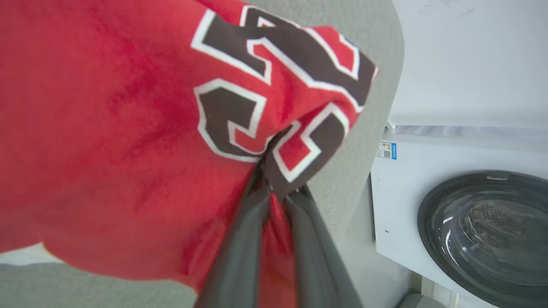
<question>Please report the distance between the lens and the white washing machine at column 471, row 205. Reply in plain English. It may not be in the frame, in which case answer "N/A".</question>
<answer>The photo places the white washing machine at column 471, row 205 at a depth of 70.8 centimetres.</answer>
